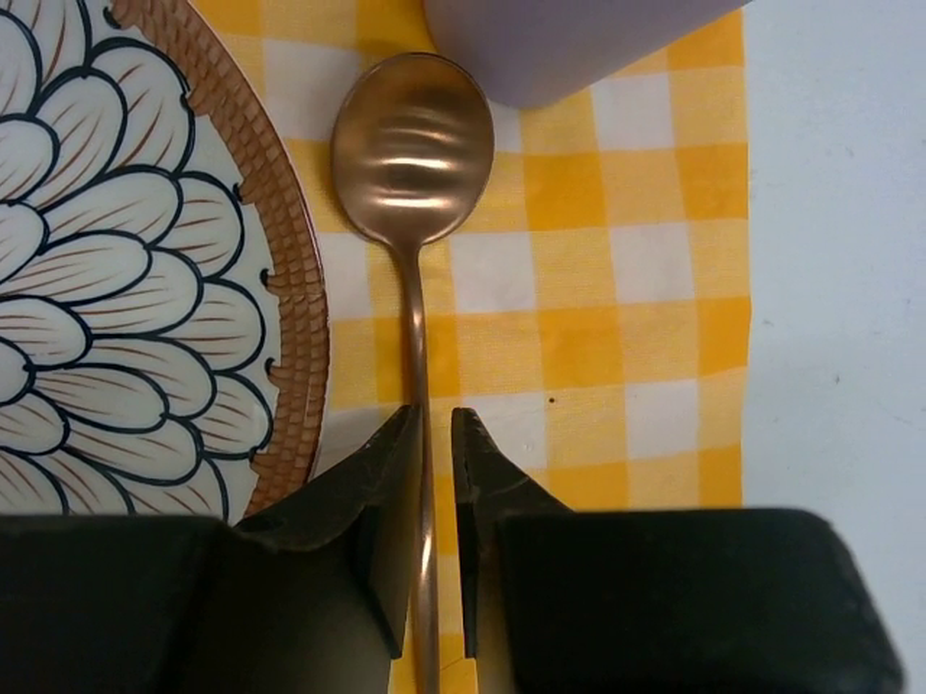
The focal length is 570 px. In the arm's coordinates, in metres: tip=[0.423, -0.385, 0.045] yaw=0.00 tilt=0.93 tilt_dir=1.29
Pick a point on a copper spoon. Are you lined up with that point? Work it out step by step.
Copper spoon: at (415, 288)
Going straight down, the gripper lands at: (426, 410)
Offset right in the image ~ -0.003 m
Offset up in the image ~ 0.035 m
Image right, in the arm's axes = (cos(yaw), sin(yaw)) = (cos(0.00), sin(0.00)) = (1.000, 0.000)
Image up, in the arm's axes = (-sin(yaw), cos(yaw)) = (0.000, 1.000)
Move = offset right * image right + offset up * image up = -0.003 * (1.000, 0.000) + 0.035 * (0.000, 1.000) = (-0.003, 0.035) m
Goal = tip + move = (0.423, -0.385) + (-0.003, 0.035) = (0.420, -0.350) m
Length of the move = sqrt((-0.003)**2 + 0.035**2) = 0.035 m
Lined up (within 0.02 m)? 0.035 >= 0.02, so no
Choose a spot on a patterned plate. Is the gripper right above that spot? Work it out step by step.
Patterned plate: at (129, 260)
Going straight down, the gripper lands at: (426, 410)
Offset right in the image ~ -0.076 m
Offset up in the image ~ 0.040 m
Image right, in the arm's axes = (cos(yaw), sin(yaw)) = (cos(0.00), sin(0.00)) = (1.000, 0.000)
Image up, in the arm's axes = (-sin(yaw), cos(yaw)) = (0.000, 1.000)
Move = offset right * image right + offset up * image up = -0.076 * (1.000, 0.000) + 0.040 * (0.000, 1.000) = (-0.076, 0.040) m
Goal = tip + move = (0.423, -0.385) + (-0.076, 0.040) = (0.347, -0.345) m
Length of the move = sqrt((-0.076)**2 + 0.040**2) = 0.086 m
Lined up (within 0.02 m)? 0.086 >= 0.02, so no
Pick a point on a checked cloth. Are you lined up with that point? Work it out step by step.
Checked cloth: at (637, 288)
Going straight down, the gripper lands at: (426, 410)
Offset right in the image ~ 0.069 m
Offset up in the image ~ 0.037 m
Image right, in the arm's axes = (cos(yaw), sin(yaw)) = (cos(0.00), sin(0.00)) = (1.000, 0.000)
Image up, in the arm's axes = (-sin(yaw), cos(yaw)) = (0.000, 1.000)
Move = offset right * image right + offset up * image up = 0.069 * (1.000, 0.000) + 0.037 * (0.000, 1.000) = (0.069, 0.037) m
Goal = tip + move = (0.423, -0.385) + (0.069, 0.037) = (0.492, -0.348) m
Length of the move = sqrt(0.069**2 + 0.037**2) = 0.078 m
Lined up (within 0.02 m)? 0.078 >= 0.02, so no
